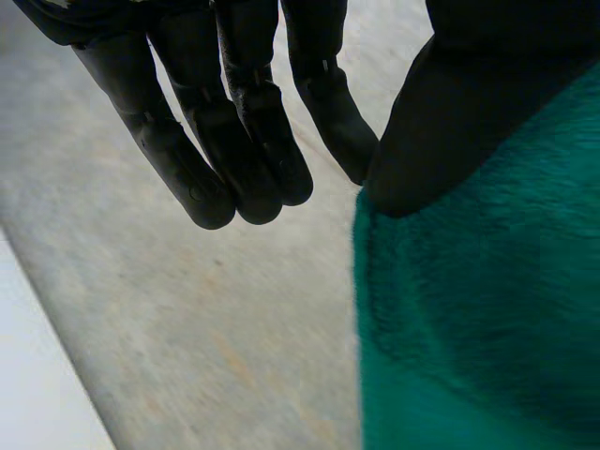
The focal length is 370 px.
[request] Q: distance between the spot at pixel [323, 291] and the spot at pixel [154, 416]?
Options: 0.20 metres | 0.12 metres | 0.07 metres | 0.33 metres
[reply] 0.33 metres
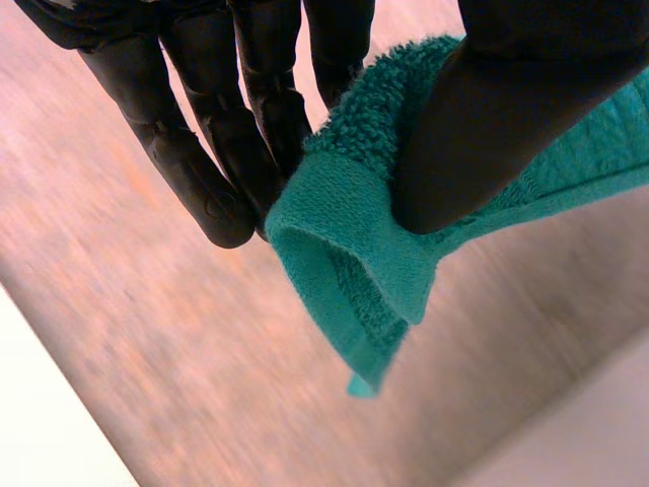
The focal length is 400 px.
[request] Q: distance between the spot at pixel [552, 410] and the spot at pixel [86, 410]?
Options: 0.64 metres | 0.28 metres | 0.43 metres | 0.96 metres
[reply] 0.64 metres
